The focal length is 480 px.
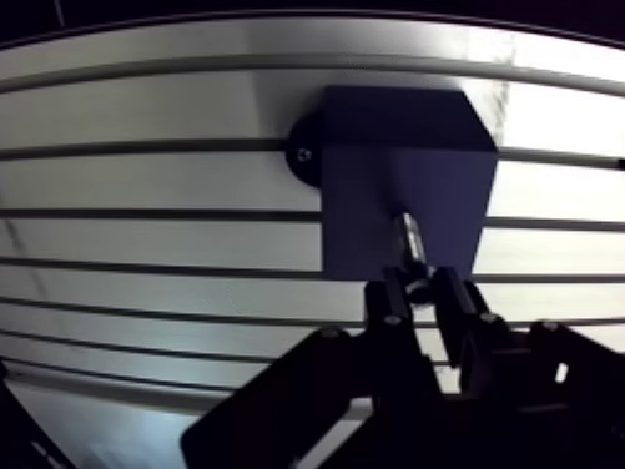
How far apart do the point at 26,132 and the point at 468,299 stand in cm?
28.2

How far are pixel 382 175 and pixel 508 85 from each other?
0.336 feet

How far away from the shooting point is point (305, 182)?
273 millimetres

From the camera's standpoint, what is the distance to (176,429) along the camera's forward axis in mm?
470

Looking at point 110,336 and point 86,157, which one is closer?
point 86,157

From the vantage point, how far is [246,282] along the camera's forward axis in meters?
0.34

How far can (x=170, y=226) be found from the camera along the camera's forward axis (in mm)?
312

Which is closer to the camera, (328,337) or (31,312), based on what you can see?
(328,337)

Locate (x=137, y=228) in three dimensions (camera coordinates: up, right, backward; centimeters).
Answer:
(0.4, -12.0, -31.5)

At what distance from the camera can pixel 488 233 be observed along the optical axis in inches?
11.78

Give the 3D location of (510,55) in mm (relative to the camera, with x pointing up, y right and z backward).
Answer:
(95, 104, -225)

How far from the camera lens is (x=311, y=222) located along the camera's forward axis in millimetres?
304

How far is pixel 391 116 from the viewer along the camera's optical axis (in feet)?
0.70

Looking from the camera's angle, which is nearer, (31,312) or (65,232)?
(65,232)

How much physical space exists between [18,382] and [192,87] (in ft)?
1.39

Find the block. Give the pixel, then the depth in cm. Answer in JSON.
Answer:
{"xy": [369, 187], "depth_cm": 20.2}

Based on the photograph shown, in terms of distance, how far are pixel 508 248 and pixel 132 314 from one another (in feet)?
0.97

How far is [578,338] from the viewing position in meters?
0.12

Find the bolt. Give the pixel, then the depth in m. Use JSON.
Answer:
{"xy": [411, 240], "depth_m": 0.191}

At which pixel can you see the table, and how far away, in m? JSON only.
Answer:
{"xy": [120, 187], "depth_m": 0.294}
